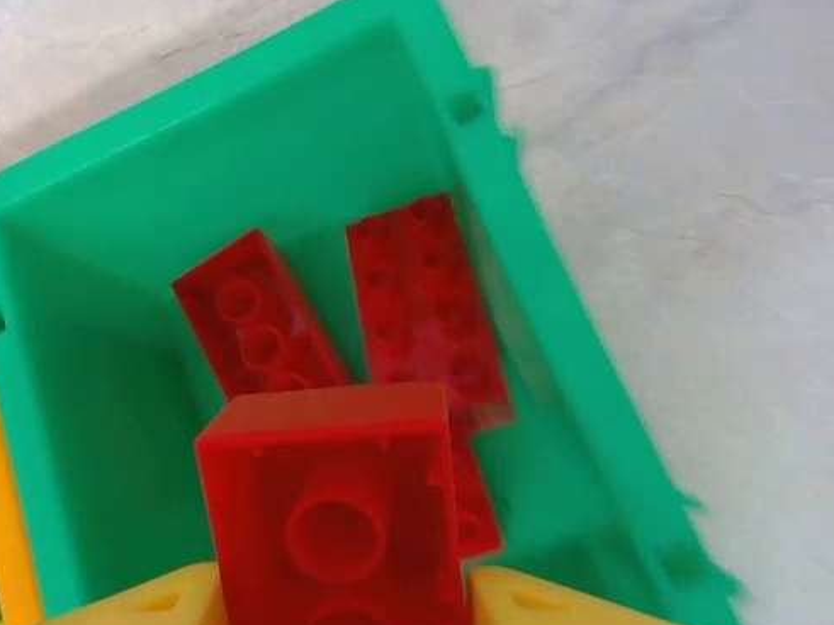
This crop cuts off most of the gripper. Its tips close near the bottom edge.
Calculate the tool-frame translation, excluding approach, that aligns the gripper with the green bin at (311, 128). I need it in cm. left by 0.8 cm and up by 5.0 cm
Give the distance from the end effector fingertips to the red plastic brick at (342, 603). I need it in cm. 0.7 cm
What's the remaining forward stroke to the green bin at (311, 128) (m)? 0.099 m
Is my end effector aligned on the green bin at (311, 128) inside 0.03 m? no
